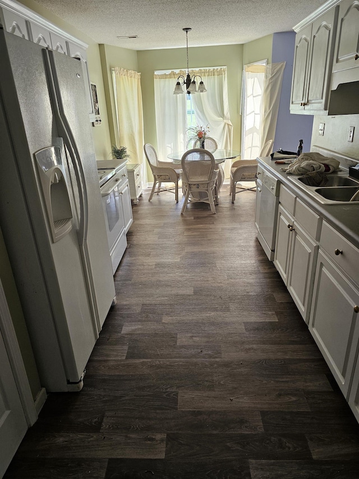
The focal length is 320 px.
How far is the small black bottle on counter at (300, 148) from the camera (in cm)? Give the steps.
Edge pixels: (301, 139), (298, 156)
Actual size: about 17.8 cm
Apparent size = sqrt((301 - 298)^2 + (156 - 139)^2) = 17 px
Distance from the camera = focal length * actual size / apparent size = 320 * 17.8 / 17 = 335.1 cm
